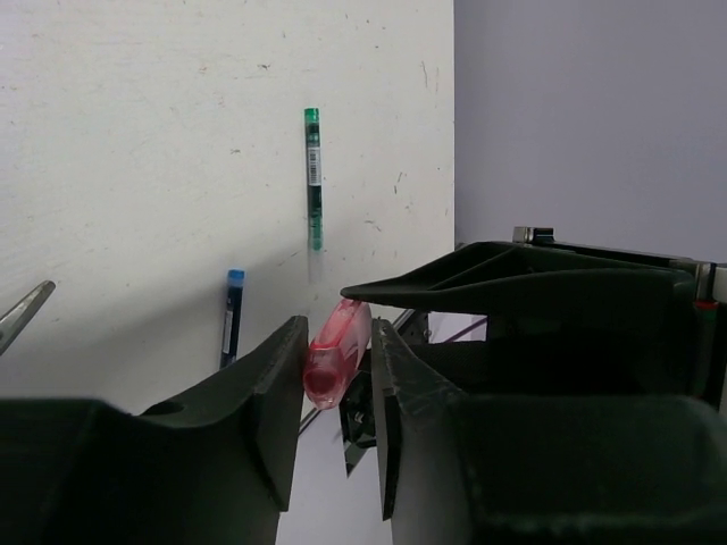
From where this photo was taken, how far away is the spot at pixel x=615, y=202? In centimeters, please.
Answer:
59.0 cm.
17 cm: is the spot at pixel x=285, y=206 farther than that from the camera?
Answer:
yes
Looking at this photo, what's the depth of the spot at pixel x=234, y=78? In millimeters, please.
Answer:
Looks like 279 mm.
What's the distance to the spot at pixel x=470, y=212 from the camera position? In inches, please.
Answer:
Roughly 27.7 in from the viewpoint.
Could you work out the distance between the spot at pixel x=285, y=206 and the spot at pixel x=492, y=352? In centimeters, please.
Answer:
Just about 20.1 cm.
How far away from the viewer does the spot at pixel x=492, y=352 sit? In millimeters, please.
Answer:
It's 202 mm away.
